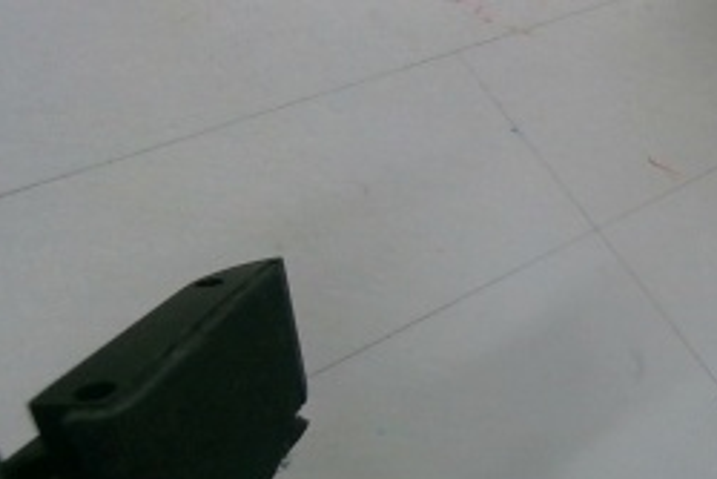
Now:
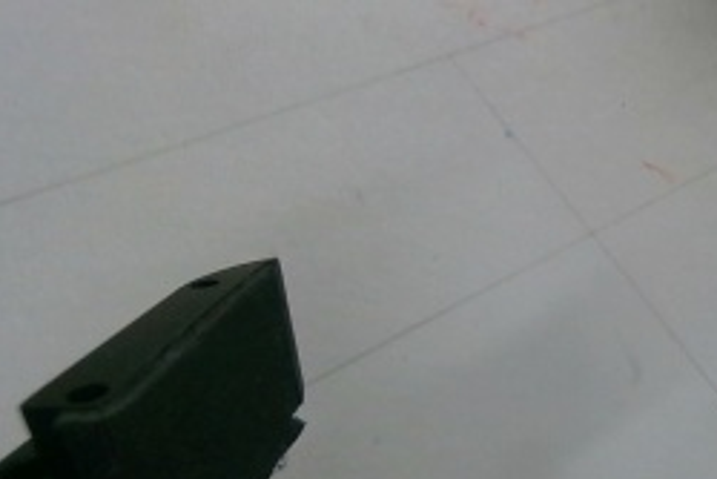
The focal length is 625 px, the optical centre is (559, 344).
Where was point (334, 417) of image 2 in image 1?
[338, 407]
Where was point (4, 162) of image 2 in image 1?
[12, 151]
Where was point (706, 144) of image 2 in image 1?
[711, 142]
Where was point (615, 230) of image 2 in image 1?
[619, 227]
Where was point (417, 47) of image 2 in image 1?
[424, 42]
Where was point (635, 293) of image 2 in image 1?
[639, 289]
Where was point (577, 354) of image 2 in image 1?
[581, 348]
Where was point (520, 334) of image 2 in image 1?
[524, 328]
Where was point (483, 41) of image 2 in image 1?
[489, 37]
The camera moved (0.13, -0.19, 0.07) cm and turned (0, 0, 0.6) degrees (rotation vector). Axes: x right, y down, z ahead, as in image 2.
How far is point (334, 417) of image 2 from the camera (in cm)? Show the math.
Same point in image 1: (338, 407)
Lens distortion: small
With the camera's turn undone = (338, 407) rotated by (0, 0, -0.6) degrees = (339, 409)
Parallax in y = 409 - 417 = -8 px, too small to triangulate
Depth: about 17.2 cm
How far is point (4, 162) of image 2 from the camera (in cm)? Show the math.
Same point in image 1: (12, 151)
Lens distortion: small
With the camera's turn undone = (12, 151) rotated by (0, 0, -0.6) degrees = (10, 157)
Parallax in x = 10 - 4 = 6 px, too small to triangulate
Depth: about 18.2 cm
